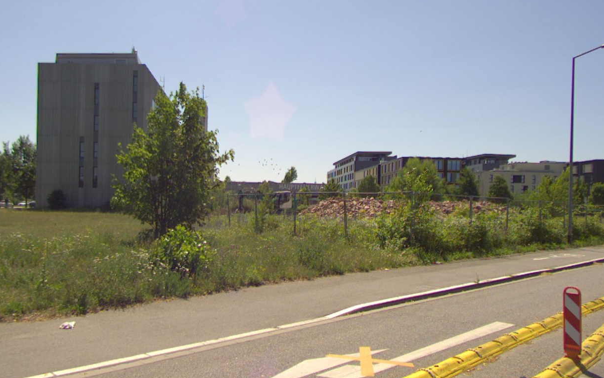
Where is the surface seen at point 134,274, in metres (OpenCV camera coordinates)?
(-2.76, 1.36, 7.80)

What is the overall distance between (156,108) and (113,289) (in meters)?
10.5

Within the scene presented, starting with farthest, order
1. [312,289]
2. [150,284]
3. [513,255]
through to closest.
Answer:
[513,255] → [312,289] → [150,284]

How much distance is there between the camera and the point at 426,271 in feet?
39.7

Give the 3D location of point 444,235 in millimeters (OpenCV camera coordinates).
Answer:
(4344, 1400, 16003)

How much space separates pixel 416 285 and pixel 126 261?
218 inches

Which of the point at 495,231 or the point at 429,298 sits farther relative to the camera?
the point at 495,231

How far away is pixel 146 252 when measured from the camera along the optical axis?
8433 mm

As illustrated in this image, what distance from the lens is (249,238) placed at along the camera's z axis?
65.1ft

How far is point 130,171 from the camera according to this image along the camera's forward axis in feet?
53.5

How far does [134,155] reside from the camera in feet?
51.4

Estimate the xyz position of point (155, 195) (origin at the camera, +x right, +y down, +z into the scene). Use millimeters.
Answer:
(-4942, 195, 16103)

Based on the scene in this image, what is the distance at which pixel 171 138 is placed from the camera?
52.6ft

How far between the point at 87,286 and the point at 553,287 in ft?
30.7

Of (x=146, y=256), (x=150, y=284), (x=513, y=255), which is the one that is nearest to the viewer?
(x=150, y=284)

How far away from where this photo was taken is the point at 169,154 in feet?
56.9

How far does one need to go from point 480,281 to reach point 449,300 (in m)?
2.39

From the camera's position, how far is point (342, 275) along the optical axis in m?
10.8

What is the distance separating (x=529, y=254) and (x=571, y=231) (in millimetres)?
7732

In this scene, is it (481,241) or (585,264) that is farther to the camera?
(481,241)

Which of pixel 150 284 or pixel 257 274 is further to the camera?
pixel 257 274

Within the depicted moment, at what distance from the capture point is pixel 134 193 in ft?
50.4

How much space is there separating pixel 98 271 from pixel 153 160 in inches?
321
